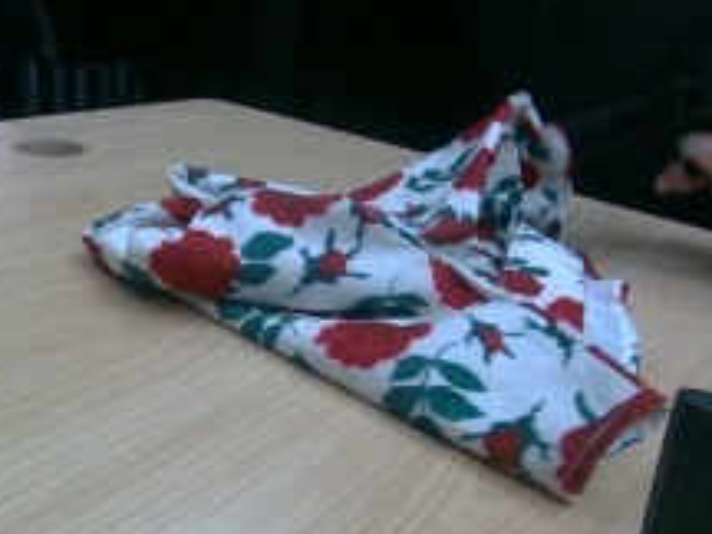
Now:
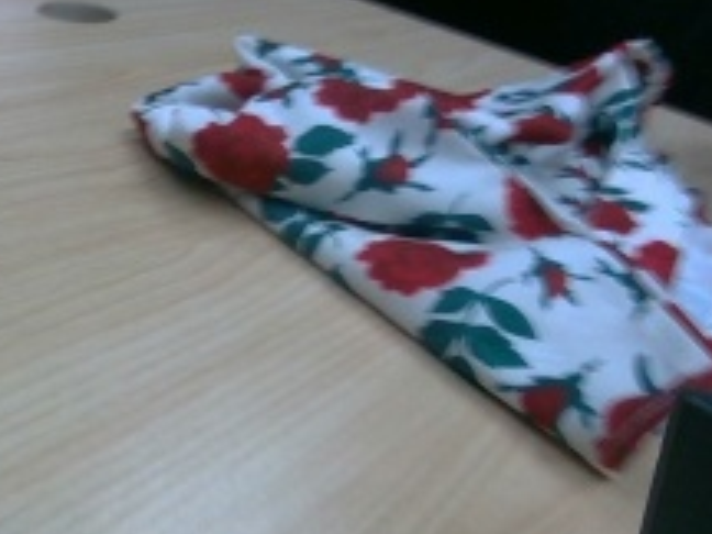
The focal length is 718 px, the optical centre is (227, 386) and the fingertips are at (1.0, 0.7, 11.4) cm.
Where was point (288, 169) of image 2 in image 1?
[240, 274]
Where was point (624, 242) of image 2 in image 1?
[537, 301]
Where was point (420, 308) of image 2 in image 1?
[381, 378]
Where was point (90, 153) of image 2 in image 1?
[64, 266]
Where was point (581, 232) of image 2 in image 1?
[503, 296]
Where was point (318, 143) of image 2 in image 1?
[262, 248]
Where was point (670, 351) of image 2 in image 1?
[601, 385]
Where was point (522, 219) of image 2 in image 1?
[450, 291]
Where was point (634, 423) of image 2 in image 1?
[588, 450]
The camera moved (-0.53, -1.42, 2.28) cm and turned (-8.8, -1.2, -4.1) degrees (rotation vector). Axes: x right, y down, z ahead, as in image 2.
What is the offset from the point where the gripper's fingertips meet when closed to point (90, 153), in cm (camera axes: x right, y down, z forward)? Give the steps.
Same point in image 1: (64, 266)
Lens distortion: small
Without the rotation = (64, 266) rotated by (8.8, 1.2, 4.1) degrees = (87, 138)
Disparity in y = 138 - 153 = -15 px
Pixels from centre = 138 - 386 = -248 px
Depth = (focal length × move down - pixels from centre × move ahead) / disparity = (718 × (-1.42) - (-248) × 2.28) / (-15) = (-1019.56 - (-565.44)) / (-15) = -454.12 / (-15) = 30.3 cm
Right of the camera = (x - centre x) × depth / focal length = (90 - 227) × 30.3 / 718 = -5.8 cm
Down from the camera = (y - centre y) × depth / focal length = (153 - 386) × 30.3 / 718 = -9.8 cm
From the fingertips = (right, down, depth) - fingertips = (-5.8, -9.8, 30.3) - (1.0, 0.7, 11.4) = (-6.8, -10.5, 18.9) cm
Between the fingers? no
